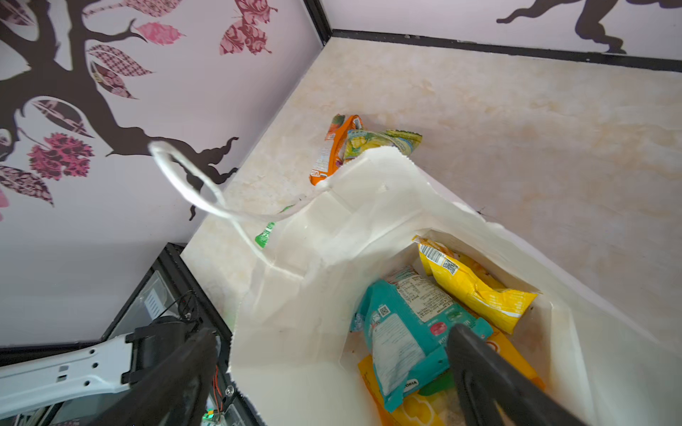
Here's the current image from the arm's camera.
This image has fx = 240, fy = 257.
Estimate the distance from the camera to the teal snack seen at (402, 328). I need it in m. About 0.279 m.
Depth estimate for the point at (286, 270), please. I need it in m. About 0.200 m.
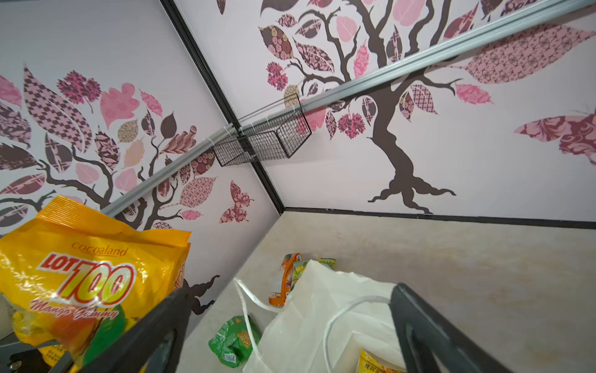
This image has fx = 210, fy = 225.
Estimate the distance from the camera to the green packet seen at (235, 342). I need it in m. About 0.519 m.
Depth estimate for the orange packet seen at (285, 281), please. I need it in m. About 0.619 m.
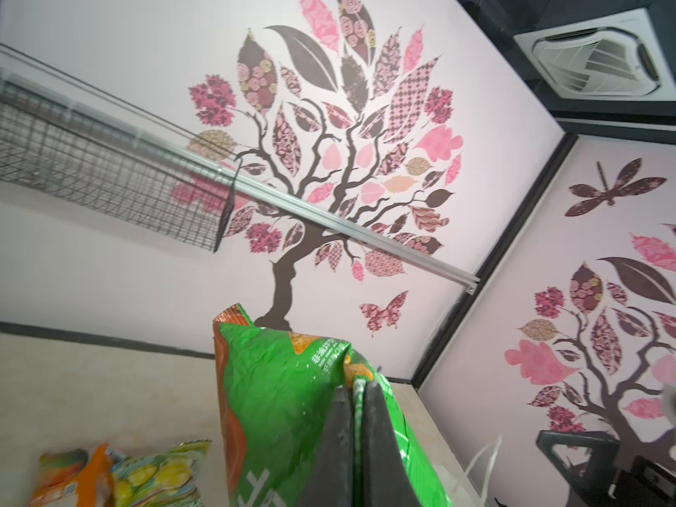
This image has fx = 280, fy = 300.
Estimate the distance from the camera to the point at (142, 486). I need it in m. About 0.410 m.
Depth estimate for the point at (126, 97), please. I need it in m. About 0.501 m.
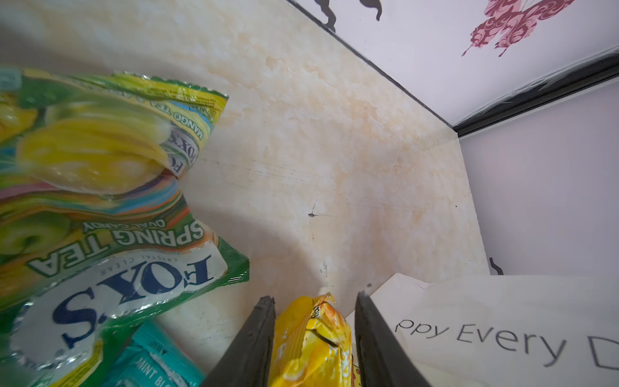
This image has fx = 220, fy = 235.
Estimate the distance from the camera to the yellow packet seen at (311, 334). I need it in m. About 0.139 m.
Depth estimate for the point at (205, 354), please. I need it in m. About 0.160 m.
